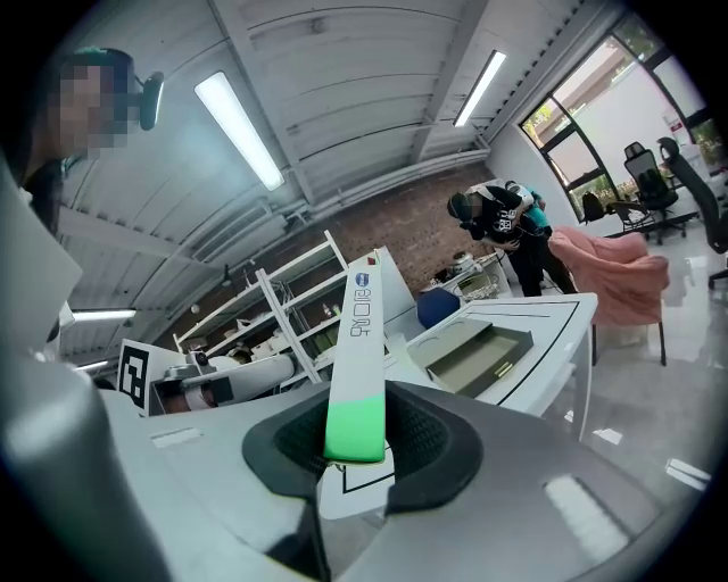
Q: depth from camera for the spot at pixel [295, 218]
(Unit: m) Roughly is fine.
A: 2.5 meters
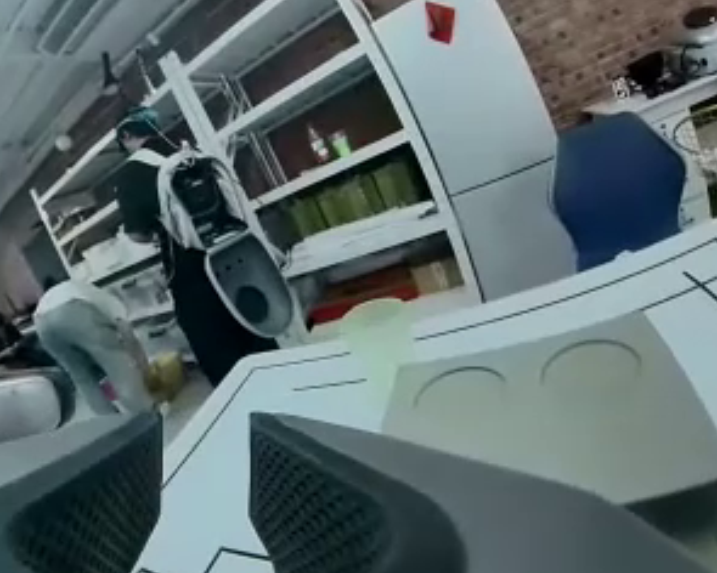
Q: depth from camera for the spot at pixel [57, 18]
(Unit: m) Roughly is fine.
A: 1.3 meters
